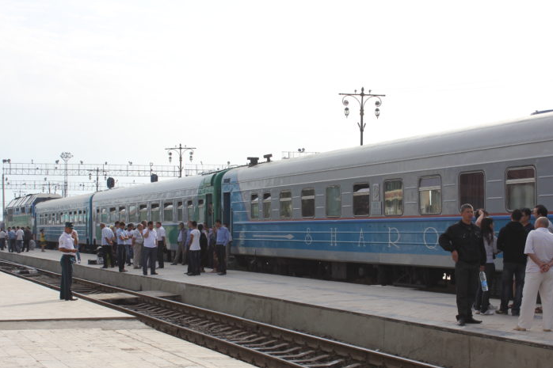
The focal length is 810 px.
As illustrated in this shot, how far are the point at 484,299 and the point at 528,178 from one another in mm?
2939

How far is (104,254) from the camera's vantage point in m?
30.6

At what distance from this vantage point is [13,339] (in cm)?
1207

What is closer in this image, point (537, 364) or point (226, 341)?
point (537, 364)

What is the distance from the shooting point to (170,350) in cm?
1152

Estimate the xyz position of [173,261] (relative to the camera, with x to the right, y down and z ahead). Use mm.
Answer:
(-4072, 3082, 32079)

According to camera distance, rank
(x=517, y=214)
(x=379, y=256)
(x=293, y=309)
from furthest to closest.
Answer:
(x=379, y=256)
(x=293, y=309)
(x=517, y=214)

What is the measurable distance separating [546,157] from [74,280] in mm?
19694

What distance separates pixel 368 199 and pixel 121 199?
75.9 ft

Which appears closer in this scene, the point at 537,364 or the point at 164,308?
the point at 537,364

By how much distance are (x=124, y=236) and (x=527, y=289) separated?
1815cm

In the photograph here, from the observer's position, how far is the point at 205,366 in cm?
1022

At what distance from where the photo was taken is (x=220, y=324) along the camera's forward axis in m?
16.9

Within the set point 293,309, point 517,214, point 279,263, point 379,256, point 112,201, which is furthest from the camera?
point 112,201

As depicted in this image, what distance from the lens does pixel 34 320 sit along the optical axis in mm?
14481

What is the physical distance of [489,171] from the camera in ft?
52.1

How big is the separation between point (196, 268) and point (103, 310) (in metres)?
8.17

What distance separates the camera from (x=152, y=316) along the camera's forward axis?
18.0 meters

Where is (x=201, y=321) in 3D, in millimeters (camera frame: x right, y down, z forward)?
(-1610, 2965, 17374)

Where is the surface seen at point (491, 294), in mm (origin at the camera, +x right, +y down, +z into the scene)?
(4439, 2289, 16669)

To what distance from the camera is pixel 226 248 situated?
88.5 ft

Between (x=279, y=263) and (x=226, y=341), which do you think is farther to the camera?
(x=279, y=263)

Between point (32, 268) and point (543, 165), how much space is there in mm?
29100
